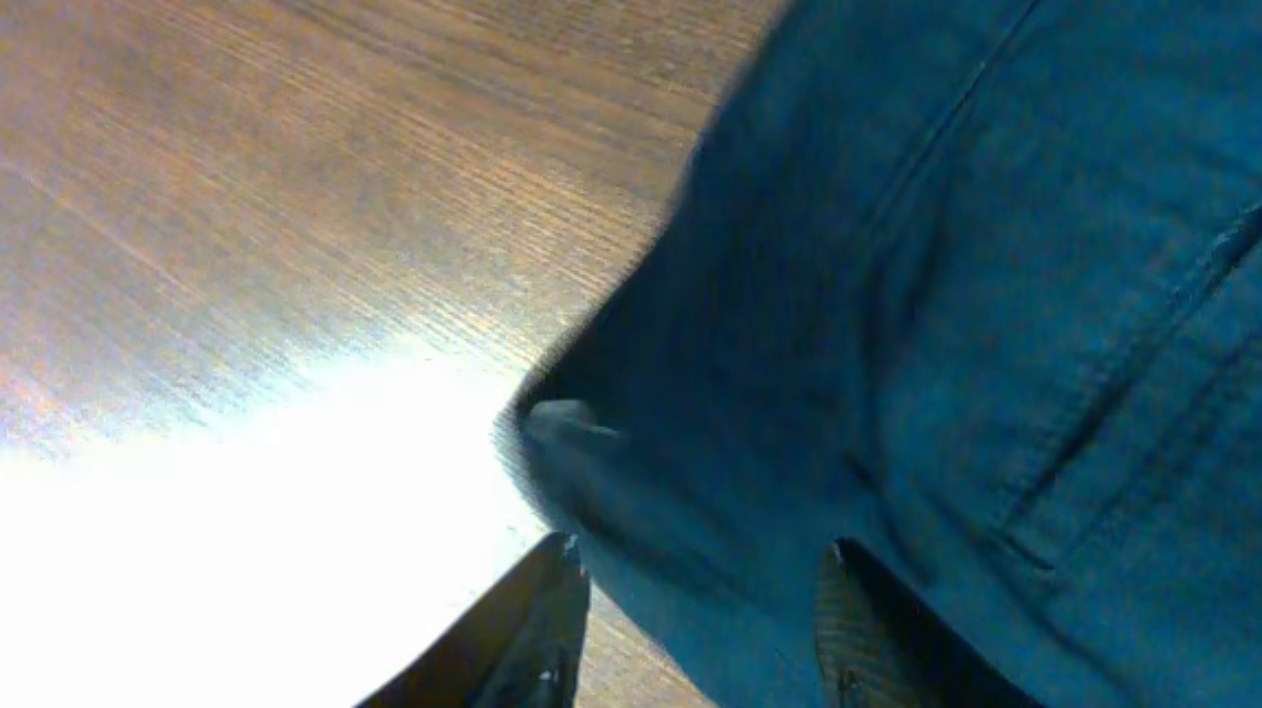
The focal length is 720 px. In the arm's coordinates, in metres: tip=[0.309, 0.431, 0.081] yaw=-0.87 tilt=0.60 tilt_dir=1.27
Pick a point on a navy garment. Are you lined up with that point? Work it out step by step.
Navy garment: pixel (994, 341)
Going straight down, the gripper lands at: (824, 470)
Error right in the picture ≈ 0.041 m
Error up in the picture ≈ 0.033 m
Picture right, in the arm's axes = (cos(yaw), sin(yaw)) = (cos(-0.87), sin(-0.87)) = (0.645, -0.764)
Picture up, in the arm's axes = (-sin(yaw), cos(yaw)) = (0.764, 0.645)
Move = error right * picture right + error up * picture up = 0.041 * (0.645, -0.764) + 0.033 * (0.764, 0.645) = (0.052, -0.010) m
Target = tip + move = (0.309, 0.431) + (0.052, -0.010) = (0.361, 0.421) m
Distance to move = sqrt(0.052^2 + (-0.010)^2) = 0.053 m
Lined up (within 0.02 m)? 0.053 >= 0.02, so no
